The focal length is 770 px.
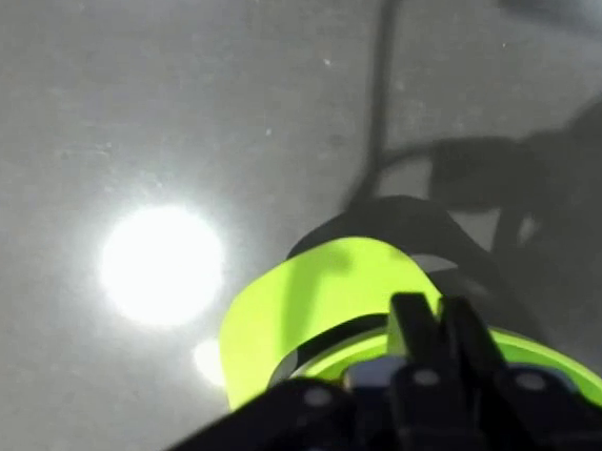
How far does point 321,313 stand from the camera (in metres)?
0.29

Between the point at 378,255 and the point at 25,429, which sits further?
the point at 25,429

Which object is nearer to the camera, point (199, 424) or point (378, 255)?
point (378, 255)

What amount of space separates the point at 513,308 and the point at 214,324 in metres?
0.15

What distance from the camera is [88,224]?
38.2 centimetres

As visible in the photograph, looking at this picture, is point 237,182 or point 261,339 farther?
point 237,182

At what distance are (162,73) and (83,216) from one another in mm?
80

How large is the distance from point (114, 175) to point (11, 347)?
0.10 metres

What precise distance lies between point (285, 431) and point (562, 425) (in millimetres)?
41

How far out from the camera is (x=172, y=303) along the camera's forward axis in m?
0.38

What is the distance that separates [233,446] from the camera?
0.11m

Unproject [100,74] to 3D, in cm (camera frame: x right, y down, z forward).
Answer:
(-9.6, -7.2, 37.5)

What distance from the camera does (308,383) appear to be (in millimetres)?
120

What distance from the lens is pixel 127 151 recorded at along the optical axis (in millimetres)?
378

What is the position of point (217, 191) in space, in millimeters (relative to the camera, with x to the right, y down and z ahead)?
(-41, -16, 378)

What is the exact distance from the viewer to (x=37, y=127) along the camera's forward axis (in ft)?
1.24

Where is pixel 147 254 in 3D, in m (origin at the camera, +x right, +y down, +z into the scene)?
(-0.076, 0.015, 0.382)

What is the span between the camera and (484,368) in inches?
5.29

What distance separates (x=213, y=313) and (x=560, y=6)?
0.22 metres

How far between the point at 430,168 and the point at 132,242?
15.1 centimetres

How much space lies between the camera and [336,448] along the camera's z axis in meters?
0.12
